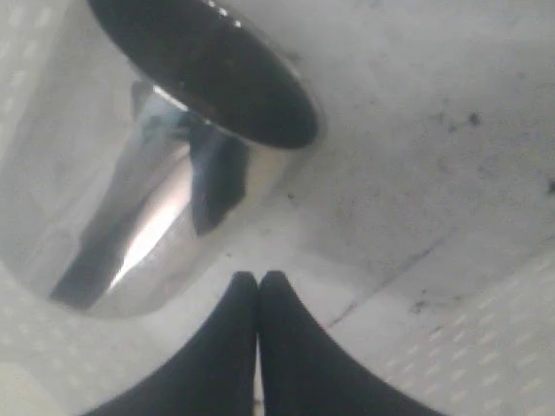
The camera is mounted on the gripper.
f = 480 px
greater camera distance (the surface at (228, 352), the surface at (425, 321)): surface at (425, 321)
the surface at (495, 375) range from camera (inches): 7.1
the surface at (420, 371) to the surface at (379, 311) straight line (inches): 1.1
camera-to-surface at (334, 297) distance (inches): 7.8
